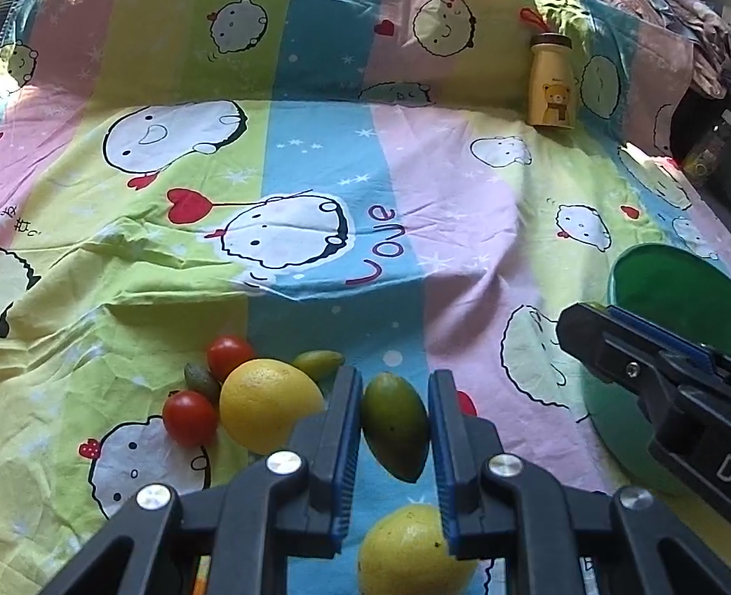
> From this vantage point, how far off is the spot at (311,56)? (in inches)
19.7 in
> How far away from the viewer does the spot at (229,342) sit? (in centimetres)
25.1 cm
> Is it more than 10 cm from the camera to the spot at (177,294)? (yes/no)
Yes
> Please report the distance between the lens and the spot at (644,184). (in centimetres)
52.5 cm
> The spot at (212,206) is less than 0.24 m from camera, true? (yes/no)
No
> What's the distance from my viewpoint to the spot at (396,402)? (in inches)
4.5 in
